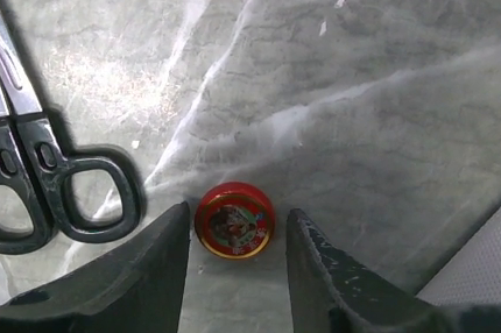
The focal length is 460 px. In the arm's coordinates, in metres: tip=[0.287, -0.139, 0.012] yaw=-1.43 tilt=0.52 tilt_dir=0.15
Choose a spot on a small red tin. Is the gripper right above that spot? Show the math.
Small red tin: pixel (235, 217)
Where the gripper would land: (237, 215)
Error right in the picture ≈ 0.000 m
Error up in the picture ≈ 0.000 m
Picture right, in the arm's axes = (cos(yaw), sin(yaw)) = (cos(-1.43), sin(-1.43)) = (0.140, -0.990)
Picture up, in the arm's axes = (-sin(yaw), cos(yaw)) = (0.990, 0.140)
Move = error right × picture right + error up × picture up = 0.000 × (0.140, -0.990) + 0.000 × (0.990, 0.140) = (0.000, 0.000) m
Goal = tip + move = (0.287, -0.139) + (0.000, 0.000) = (0.287, -0.139) m
Length of the move = √(0.000² + 0.000²) = 0.000 m
Lined up (within 0.02 m)? 0.000 < 0.02, so yes
